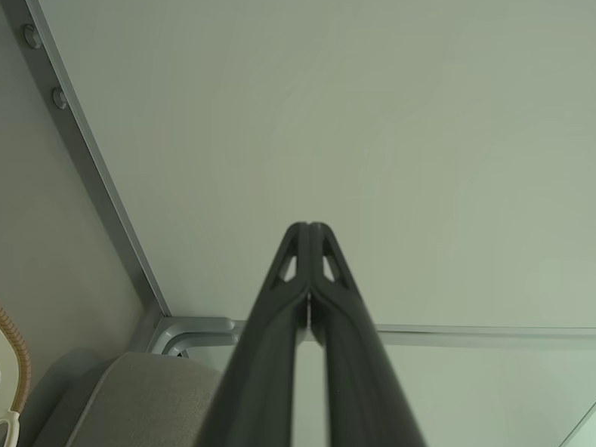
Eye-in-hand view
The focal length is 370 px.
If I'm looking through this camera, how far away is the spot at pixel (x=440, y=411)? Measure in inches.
40.3 inches.
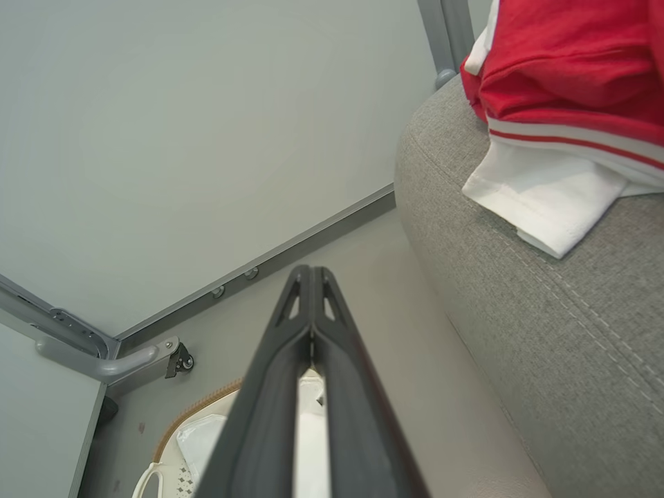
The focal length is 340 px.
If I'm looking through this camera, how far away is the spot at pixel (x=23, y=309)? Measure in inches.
25.4 inches.
